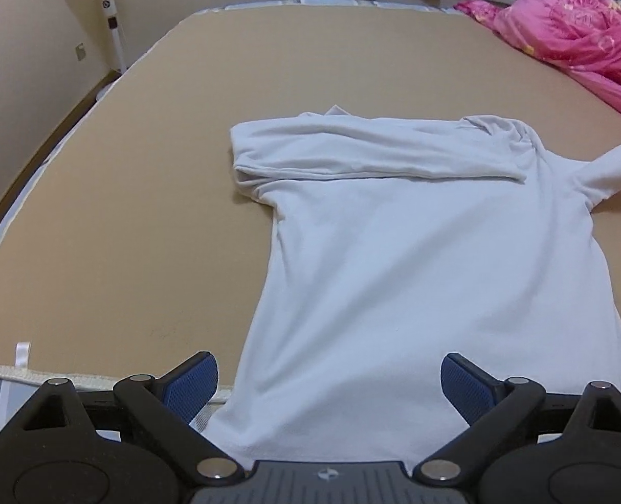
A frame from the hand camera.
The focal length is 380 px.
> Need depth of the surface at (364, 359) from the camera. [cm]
The depth of the surface at (364, 359) is 31.1 centimetres.
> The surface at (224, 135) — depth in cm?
From the lens, the surface at (224, 135) is about 59.0 centimetres away.
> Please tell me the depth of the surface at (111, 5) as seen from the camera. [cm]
The depth of the surface at (111, 5) is 152.3 centimetres.
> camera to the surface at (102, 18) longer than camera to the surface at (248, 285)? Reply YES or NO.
YES
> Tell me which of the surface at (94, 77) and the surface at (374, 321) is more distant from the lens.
Depth comparison of the surface at (94, 77) and the surface at (374, 321): the farther is the surface at (94, 77).
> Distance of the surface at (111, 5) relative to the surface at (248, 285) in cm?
The segment joining the surface at (248, 285) and the surface at (111, 5) has a length of 206.8 centimetres.
